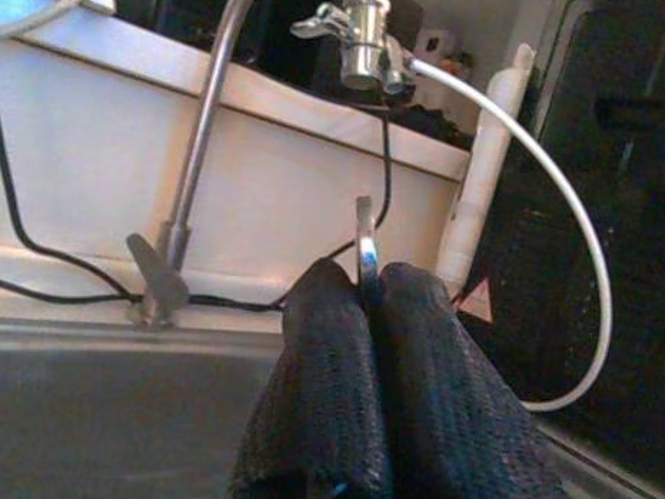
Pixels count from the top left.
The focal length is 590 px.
Question: Please report the distance between the lens and the metal utensil handle @ [363, 243]. Use cm. Number only.
Answer: 9.6

Question: Please report the distance between the lens and point [369, 425]. Use cm. Number only.
Answer: 6.2

Question: Please report the distance between the lens and point [75, 182]. Use cm. Number only.
Answer: 47.8

Question: Please report the distance between the lens and point [329, 162]. Use cm. Number only.
Answer: 62.4

Question: Please report the distance between the lens and point [652, 232]. Use cm. Number only.
Answer: 47.7

Question: Please report the distance between the lens and point [612, 40]. Use cm. Number only.
Answer: 52.7

Question: What's the camera depth reading for point [637, 55] in cm? Number only.
Answer: 50.7

